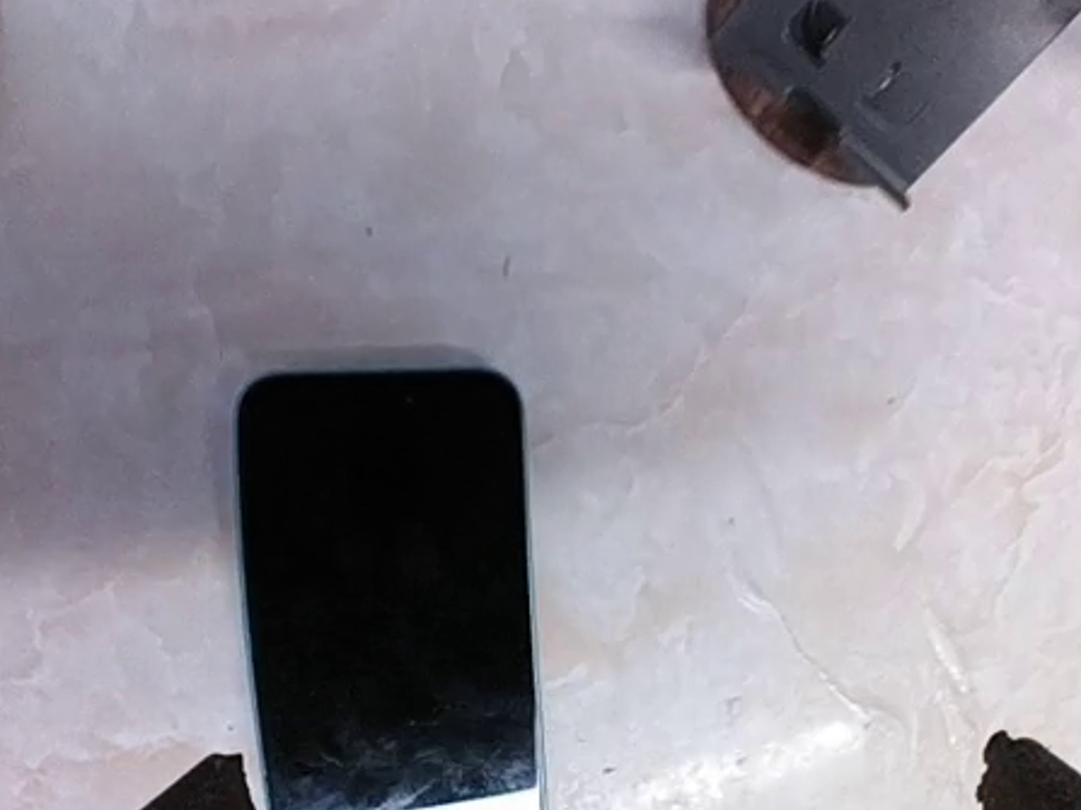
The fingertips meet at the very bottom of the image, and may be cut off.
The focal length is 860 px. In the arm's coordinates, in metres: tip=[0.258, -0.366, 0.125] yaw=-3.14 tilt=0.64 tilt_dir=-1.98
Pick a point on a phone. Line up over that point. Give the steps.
Phone: pixel (378, 477)
Spot straight below the gripper: (486, 646)
Error right in the picture: about -0.025 m
Error up in the picture: about 0.042 m
Picture right, in the arm's axes = (cos(yaw), sin(yaw)) = (cos(-3.14), sin(-3.14)) = (-1.000, -0.002)
Picture up, in the arm's axes = (-sin(yaw), cos(yaw)) = (0.002, -1.000)
Move = error right * picture right + error up * picture up = -0.025 * (-1.000, -0.002) + 0.042 * (0.002, -1.000) = (0.025, -0.042) m
Target = tip + move = (0.258, -0.366) + (0.025, -0.042) = (0.283, -0.408) m
Distance to move = sqrt(0.025^2 + (-0.042)^2) = 0.049 m
Lined up before moving (within 0.02 m)? 0.049 >= 0.02, so no
